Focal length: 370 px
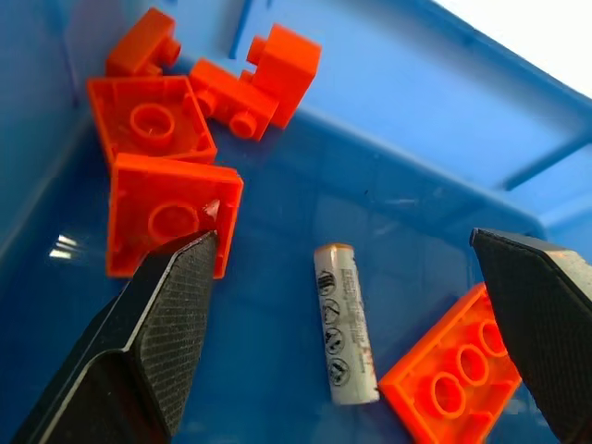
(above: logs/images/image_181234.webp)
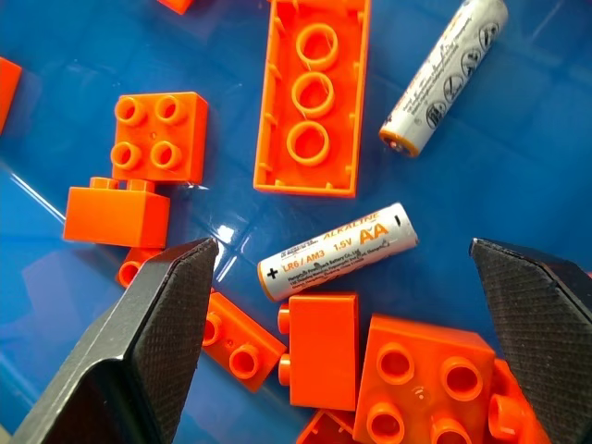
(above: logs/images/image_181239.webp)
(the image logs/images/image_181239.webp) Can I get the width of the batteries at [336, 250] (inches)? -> 0.6 in
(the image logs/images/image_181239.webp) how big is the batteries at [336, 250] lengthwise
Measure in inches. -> 2.0 in
